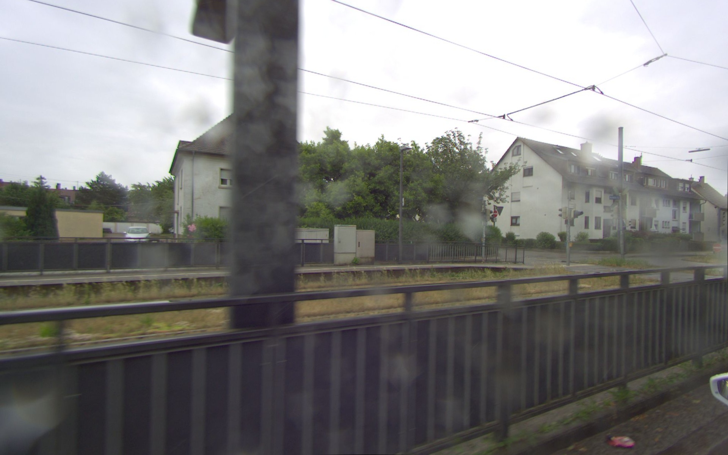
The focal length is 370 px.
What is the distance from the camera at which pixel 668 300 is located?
3454 millimetres

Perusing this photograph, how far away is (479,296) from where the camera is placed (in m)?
8.34

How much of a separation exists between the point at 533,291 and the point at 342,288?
4.80 metres

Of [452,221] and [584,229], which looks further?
[584,229]

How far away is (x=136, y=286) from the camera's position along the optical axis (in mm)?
8513

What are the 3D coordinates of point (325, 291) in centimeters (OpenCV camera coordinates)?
(-98, 137, 876)

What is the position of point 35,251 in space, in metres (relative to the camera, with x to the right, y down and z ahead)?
(-8.53, 0.53, 9.61)

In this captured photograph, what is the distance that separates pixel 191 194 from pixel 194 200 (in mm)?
426

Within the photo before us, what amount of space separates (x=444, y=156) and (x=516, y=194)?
21118mm

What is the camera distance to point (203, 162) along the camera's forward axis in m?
28.3

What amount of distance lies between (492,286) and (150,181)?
225 feet

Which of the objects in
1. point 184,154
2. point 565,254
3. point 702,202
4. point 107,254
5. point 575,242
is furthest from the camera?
point 702,202

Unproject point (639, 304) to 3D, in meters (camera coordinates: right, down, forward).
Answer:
(2.30, 0.60, 3.14)

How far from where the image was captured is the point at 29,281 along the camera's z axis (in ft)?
25.2

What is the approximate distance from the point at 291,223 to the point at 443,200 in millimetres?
24557

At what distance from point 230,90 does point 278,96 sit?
7.6 inches

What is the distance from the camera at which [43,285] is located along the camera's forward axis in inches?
309

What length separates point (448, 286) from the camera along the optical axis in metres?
9.63

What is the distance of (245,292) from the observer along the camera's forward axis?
27.5 feet

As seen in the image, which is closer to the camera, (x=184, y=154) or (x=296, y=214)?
(x=296, y=214)

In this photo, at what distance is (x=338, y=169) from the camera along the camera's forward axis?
26.6 meters

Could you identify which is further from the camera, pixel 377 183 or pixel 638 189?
pixel 638 189

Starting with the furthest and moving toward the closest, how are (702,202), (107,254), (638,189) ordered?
(702,202)
(638,189)
(107,254)
